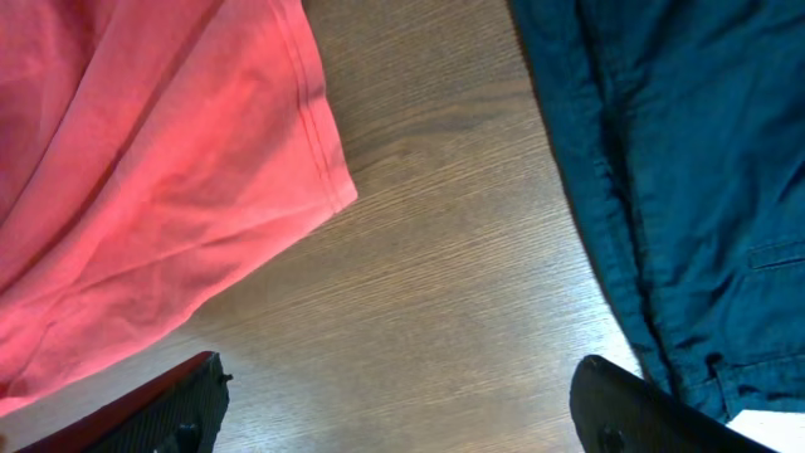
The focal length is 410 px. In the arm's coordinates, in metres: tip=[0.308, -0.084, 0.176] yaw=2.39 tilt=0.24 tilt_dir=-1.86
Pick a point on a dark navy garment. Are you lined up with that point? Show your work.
Dark navy garment: at (669, 76)
Spot straight below the gripper: (431, 219)
Error right in the image ≈ 0.131 m
Error up in the image ≈ 0.088 m
Image right, in the arm's axes = (cos(yaw), sin(yaw)) = (cos(2.39), sin(2.39)) = (-0.731, 0.683)
Image up, in the arm's axes = (-sin(yaw), cos(yaw)) = (-0.683, -0.731)
Move = error right × image right + error up × image up = 0.131 × (-0.731, 0.683) + 0.088 × (-0.683, -0.731) = (-0.156, 0.025) m
New position = tip + move = (0.308, -0.084) + (-0.156, 0.025) = (0.152, -0.059) m
Distance to move = √((-0.156)² + 0.025²) = 0.158 m
Lined up (within 0.02 m)? 0.158 ≥ 0.02, so no
